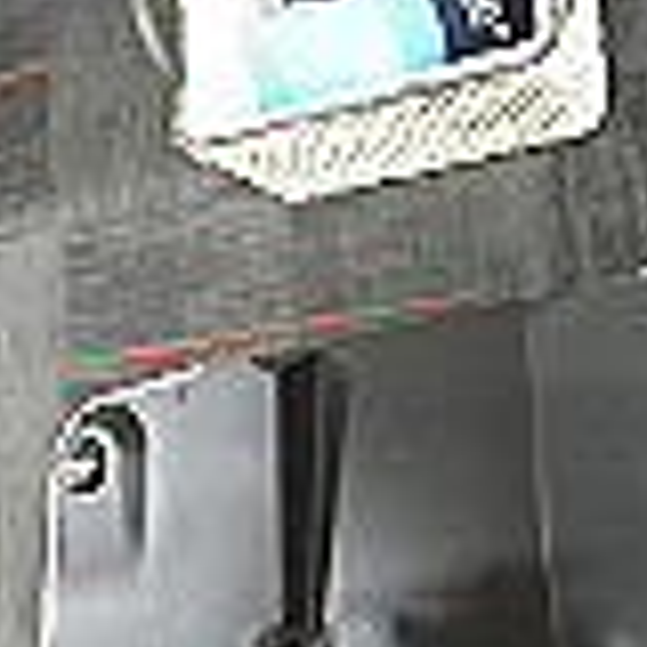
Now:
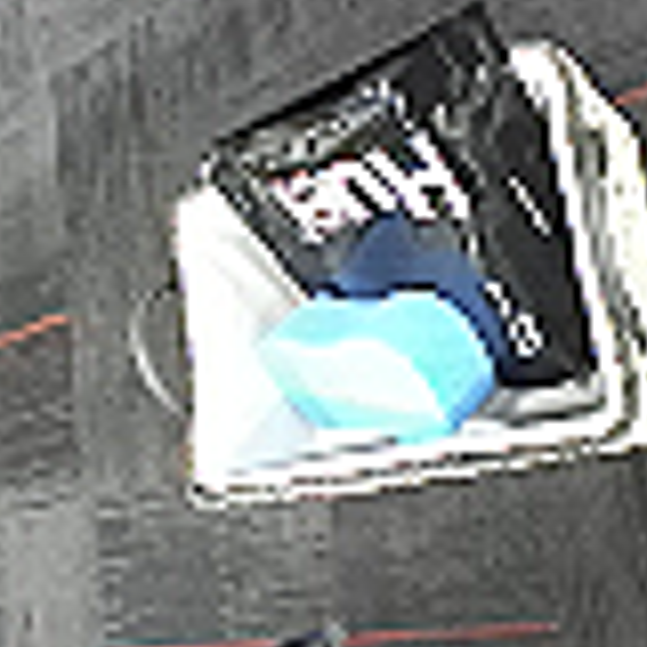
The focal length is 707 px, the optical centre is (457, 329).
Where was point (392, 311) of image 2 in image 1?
out of view
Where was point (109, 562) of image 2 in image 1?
[76, 281]
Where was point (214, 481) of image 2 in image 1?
[196, 132]
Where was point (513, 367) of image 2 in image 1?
[462, 45]
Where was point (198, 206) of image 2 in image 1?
out of view
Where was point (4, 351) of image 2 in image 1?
out of view
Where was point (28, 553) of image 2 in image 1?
out of view
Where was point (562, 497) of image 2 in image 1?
[493, 190]
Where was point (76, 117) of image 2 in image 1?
out of view
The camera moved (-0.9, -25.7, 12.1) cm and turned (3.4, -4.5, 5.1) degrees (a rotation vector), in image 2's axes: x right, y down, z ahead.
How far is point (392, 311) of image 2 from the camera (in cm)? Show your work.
Same point in image 1: out of view, so can't triangulate
Depth ≈ 55.7 cm
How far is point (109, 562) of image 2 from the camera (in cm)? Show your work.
Same point in image 1: (76, 281)
Lens distortion: small
With the camera's turn undone = (76, 281) rotated by (-3.4, 4.5, -5.1) degrees = (144, 354)
Disparity in y = 354 - 562 = -208 px
Pixels from centre = 354 - 329 = 25 px
Depth = (focal length · move down - pixels from centre · move ahead) / disparity = (707 · (-25.7) - 25 · 12.1) / (-208) = (-18169.9 - 302.5) / (-208) = -18472.4 / (-208) = 88.8 cm
